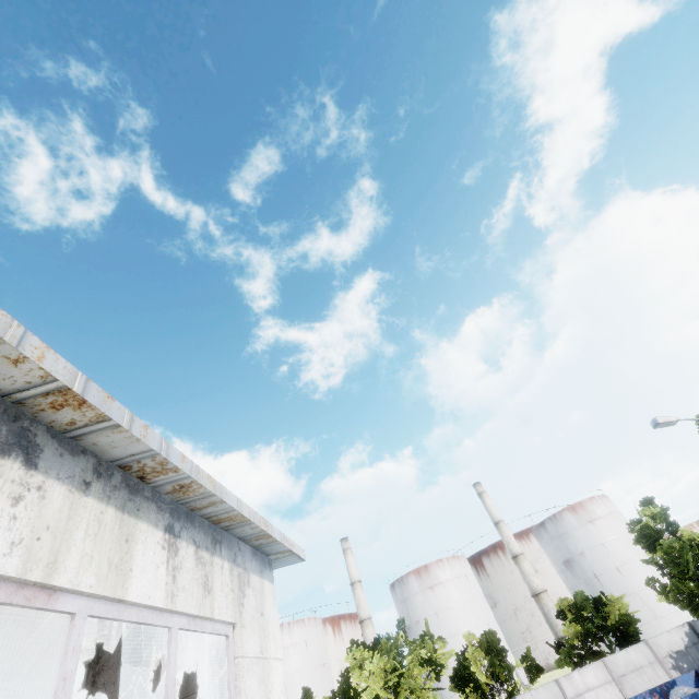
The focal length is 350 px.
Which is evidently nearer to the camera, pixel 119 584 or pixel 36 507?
pixel 36 507

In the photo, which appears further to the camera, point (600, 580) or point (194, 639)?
point (600, 580)

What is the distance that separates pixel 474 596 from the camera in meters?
49.4

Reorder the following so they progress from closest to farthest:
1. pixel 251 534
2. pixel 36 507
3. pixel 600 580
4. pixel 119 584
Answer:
pixel 36 507, pixel 119 584, pixel 251 534, pixel 600 580

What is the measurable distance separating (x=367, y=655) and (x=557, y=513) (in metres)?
41.2

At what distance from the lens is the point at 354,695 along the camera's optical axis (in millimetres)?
26359

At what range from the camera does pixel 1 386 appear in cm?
224

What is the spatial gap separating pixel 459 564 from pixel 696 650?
35.1 m

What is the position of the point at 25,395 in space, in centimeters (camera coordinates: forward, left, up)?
(234, 217, -31)

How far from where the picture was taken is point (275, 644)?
15.7ft

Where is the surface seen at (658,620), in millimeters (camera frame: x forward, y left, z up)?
(42594, -37602, -33077)

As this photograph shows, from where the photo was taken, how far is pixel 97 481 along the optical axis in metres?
2.83

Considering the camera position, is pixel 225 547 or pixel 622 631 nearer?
pixel 225 547

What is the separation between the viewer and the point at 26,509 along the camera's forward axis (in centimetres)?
220

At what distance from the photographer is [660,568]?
24406mm

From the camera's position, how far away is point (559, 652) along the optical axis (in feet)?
85.0

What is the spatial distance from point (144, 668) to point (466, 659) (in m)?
27.4

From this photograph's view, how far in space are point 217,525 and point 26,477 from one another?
2584 mm

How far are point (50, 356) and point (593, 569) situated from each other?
6517cm

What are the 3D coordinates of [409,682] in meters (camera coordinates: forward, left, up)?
(24.22, -4.12, -23.05)

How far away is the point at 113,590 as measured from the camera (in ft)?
8.53

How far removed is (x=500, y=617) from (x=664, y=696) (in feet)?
245

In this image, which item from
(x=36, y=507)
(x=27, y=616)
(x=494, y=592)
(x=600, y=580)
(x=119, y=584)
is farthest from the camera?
(x=494, y=592)
